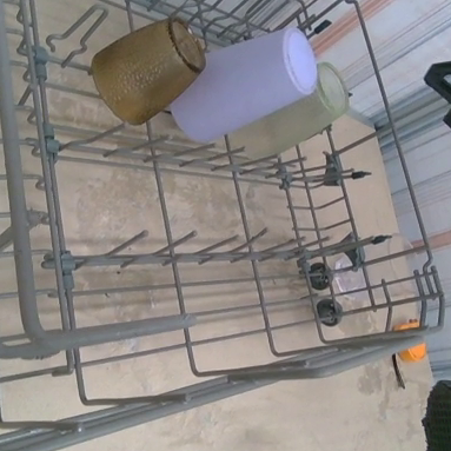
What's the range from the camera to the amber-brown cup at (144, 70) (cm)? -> about 37.6 centimeters
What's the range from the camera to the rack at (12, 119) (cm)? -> about 14.1 centimeters
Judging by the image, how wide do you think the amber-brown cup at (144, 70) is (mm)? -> about 63 millimeters
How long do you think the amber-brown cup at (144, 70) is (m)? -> about 0.094 meters
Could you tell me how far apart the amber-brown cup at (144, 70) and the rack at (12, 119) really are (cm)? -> about 25.9 centimeters
